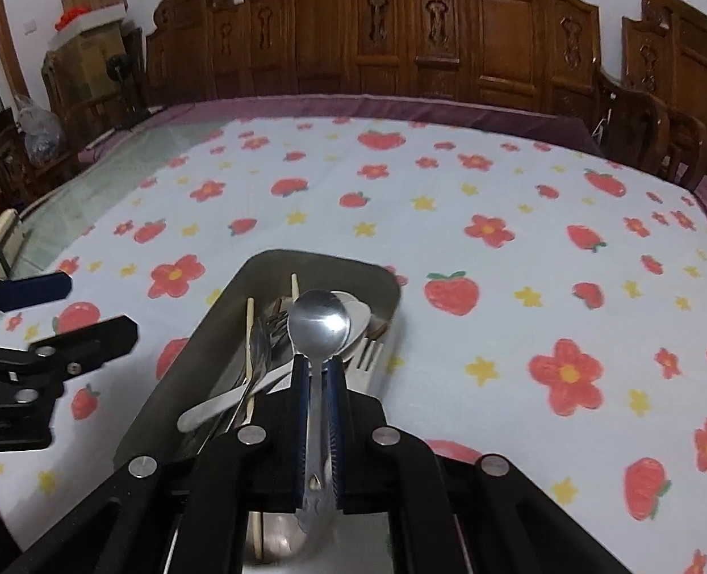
The spot at <73, 121> sits 1.157 meters from the camera.
The spot at <347, 105> sits 1.050 meters from the camera.
The spot at <493, 71> sits 0.963 meters from the camera.
The spot at <601, 428> sits 0.195 meters from the camera.
The spot at <231, 417> sits 0.206 meters from the camera.
The spot at <139, 371> sits 0.256 meters from the camera.
